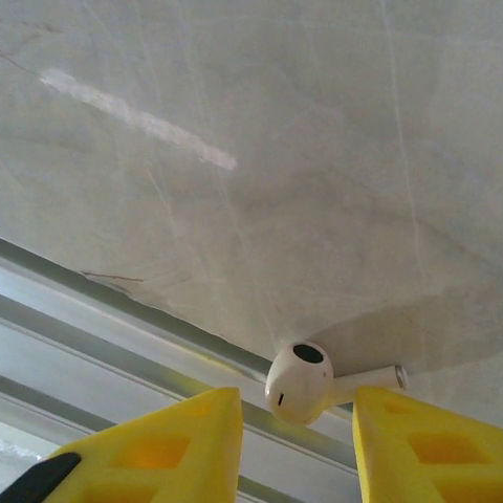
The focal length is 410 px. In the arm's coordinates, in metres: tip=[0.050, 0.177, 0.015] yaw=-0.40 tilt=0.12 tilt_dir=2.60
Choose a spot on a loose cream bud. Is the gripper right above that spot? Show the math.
Loose cream bud: at (300, 379)
Spot straight below the gripper: (296, 406)
Error right in the image ≈ 0.000 m
Error up in the image ≈ 0.007 m
Image right, in the arm's axes = (cos(yaw), sin(yaw)) = (cos(-0.40), sin(-0.40)) = (0.921, -0.389)
Image up, in the arm's axes = (-sin(yaw), cos(yaw)) = (0.389, 0.921)
Move = error right × image right + error up × image up = 0.000 × (0.921, -0.389) + 0.007 × (0.389, 0.921) = (0.003, 0.006) m
Target = tip + move = (0.050, 0.177) + (0.003, 0.006) = (0.053, 0.183) m
Length of the move = √(0.003² + 0.006²) = 0.007 m
Lined up (within 0.02 m)? 0.007 < 0.02, so yes
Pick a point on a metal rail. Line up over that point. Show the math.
Metal rail: at (85, 325)
Spot straight below the gripper: (296, 406)
Error right in the image ≈ -0.054 m
Error up in the image ≈ 0.013 m
Image right, in the arm's axes = (cos(yaw), sin(yaw)) = (cos(-0.40), sin(-0.40)) = (0.921, -0.389)
Image up, in the arm's axes = (-sin(yaw), cos(yaw)) = (0.389, 0.921)
Move = error right × image right + error up × image up = -0.054 × (0.921, -0.389) + 0.013 × (0.389, 0.921) = (-0.045, 0.033) m
Target = tip + move = (0.050, 0.177) + (-0.045, 0.033) = (0.005, 0.210) m
Length of the move = √((-0.045)² + 0.033²) = 0.056 m
Already lined up (within 0.02 m)? 0.056 ≥ 0.02, so no
